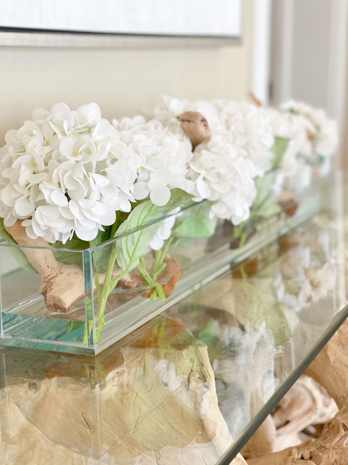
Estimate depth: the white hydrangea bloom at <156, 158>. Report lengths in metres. 0.998 metres.
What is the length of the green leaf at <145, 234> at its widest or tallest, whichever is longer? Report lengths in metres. 0.141 metres.
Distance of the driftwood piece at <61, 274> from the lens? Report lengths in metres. 0.983 metres.
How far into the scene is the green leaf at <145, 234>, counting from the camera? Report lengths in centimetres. 105.0 centimetres.
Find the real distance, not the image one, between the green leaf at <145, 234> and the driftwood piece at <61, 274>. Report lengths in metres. 0.125 metres.
